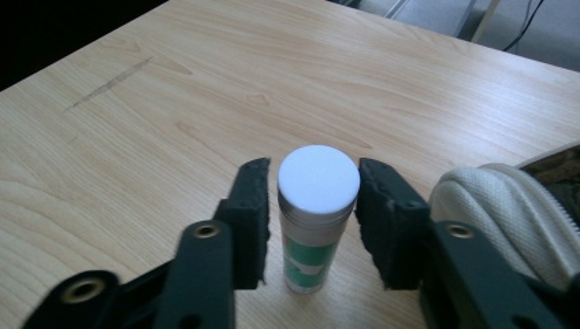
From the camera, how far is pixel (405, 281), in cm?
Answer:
7.5 centimeters.
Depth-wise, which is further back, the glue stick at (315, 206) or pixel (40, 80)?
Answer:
Pixel (40, 80).
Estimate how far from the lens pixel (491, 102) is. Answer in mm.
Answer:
253 millimeters.
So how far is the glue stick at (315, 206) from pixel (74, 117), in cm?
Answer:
25.5 centimeters.
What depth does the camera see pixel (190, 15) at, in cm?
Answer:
34.4 centimeters.
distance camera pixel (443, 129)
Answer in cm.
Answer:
23.4 centimeters.
